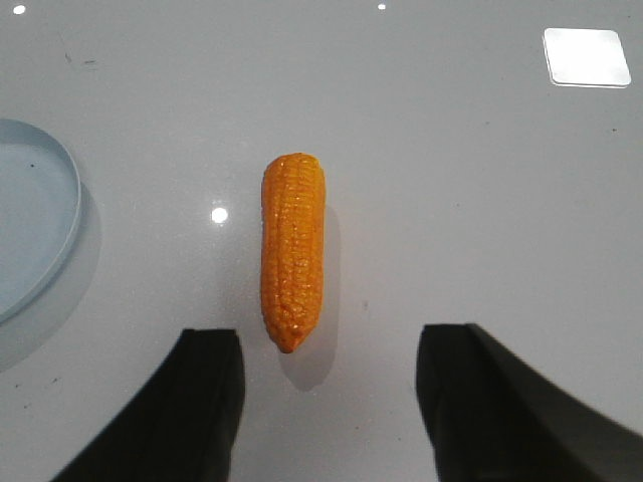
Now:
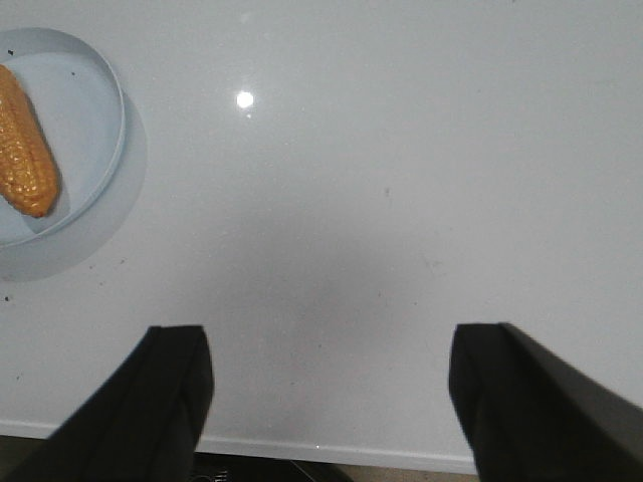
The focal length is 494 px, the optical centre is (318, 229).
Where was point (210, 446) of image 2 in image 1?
out of view
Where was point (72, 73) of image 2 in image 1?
[32, 165]
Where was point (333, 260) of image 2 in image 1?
[301, 381]
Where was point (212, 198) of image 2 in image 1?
[168, 303]
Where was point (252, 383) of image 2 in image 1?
out of view
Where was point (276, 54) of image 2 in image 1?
[253, 159]
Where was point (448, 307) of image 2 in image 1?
hidden
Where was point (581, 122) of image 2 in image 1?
[562, 242]
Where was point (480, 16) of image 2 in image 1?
[456, 137]
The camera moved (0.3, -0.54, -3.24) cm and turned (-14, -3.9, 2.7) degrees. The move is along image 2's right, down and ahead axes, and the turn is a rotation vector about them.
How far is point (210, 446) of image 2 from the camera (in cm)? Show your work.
Match in image 1: out of view, so can't triangulate
Estimated depth ≈ 32.8 cm
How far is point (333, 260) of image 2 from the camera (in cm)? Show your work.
Match in image 1: (301, 381)
Lens distortion: small
Without the rotation = (301, 381) rotated by (14, 3.9, -2.7) degrees = (339, 256)
Parallax in x = 339 - 333 = 6 px, too small to triangulate
Estimated depth ≈ 35.5 cm
